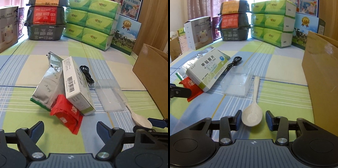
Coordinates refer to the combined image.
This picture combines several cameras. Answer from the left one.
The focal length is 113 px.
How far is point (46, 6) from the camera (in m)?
0.37
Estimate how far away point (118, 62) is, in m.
0.44
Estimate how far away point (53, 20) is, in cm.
41.3
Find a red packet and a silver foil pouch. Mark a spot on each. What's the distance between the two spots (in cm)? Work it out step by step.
Red packet: pixel (67, 116), depth ~ 18.6 cm
Silver foil pouch: pixel (49, 86), depth ~ 20.3 cm
Gap across the image ~ 6.2 cm
Depth gap = 20.3 - 18.6 = 1.7 cm
Straight-line distance = sqrt(gap across the image**2 + depth gap**2) = sqrt(6.2**2 + 1.7**2) = 6.4 cm
